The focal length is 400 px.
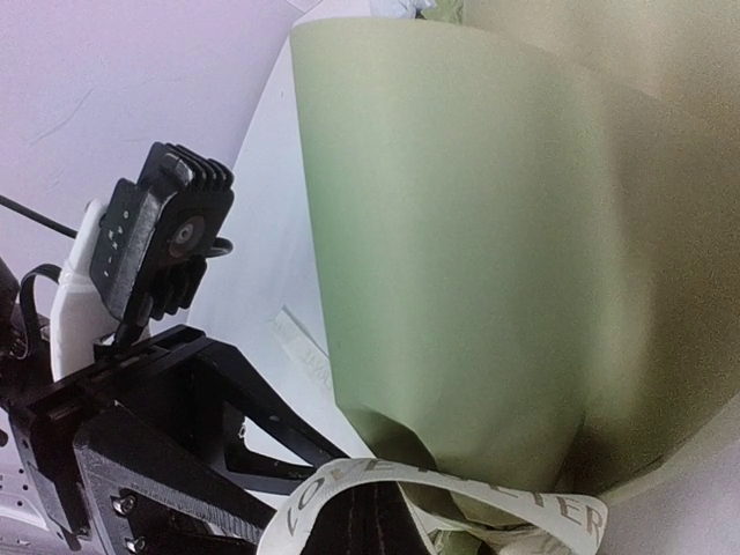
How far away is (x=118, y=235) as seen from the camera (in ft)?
0.32

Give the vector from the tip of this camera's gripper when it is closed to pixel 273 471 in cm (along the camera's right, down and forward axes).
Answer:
(-3.9, 2.9, 5.5)

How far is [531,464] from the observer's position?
0.276 feet

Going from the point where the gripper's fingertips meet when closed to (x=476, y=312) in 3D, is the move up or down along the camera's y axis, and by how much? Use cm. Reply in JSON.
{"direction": "up", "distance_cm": 4.5}

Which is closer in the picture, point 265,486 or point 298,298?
point 265,486

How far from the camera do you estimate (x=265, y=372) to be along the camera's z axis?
0.33 metres

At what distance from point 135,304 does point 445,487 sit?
0.10 meters

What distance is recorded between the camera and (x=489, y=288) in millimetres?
68

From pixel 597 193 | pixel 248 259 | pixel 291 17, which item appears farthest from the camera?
pixel 291 17

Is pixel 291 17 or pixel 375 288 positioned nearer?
pixel 375 288

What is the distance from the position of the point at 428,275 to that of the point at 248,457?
0.448 feet

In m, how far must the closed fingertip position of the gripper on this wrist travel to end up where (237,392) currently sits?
0.07

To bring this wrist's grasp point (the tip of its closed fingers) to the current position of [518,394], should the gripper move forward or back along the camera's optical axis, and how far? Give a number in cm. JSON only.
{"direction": "back", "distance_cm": 1.8}

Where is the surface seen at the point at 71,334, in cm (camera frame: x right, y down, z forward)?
(-9.8, 1.9, 11.0)

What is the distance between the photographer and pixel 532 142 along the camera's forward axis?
60 millimetres

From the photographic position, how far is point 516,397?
7.6 centimetres

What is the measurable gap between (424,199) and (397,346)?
2.7cm

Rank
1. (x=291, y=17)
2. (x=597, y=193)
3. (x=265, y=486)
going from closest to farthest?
(x=597, y=193), (x=265, y=486), (x=291, y=17)

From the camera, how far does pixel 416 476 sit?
7.9cm

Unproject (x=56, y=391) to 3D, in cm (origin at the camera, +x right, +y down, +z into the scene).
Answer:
(-9.8, 3.6, 9.9)

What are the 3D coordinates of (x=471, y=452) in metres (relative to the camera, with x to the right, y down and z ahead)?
(0.023, 0.037, 0.077)

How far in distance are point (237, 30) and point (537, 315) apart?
2.343 ft

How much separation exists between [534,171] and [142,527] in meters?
0.15

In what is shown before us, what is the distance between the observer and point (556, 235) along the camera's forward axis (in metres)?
0.07

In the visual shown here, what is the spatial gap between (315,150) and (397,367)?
42 millimetres

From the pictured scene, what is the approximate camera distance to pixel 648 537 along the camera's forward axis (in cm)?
10.2
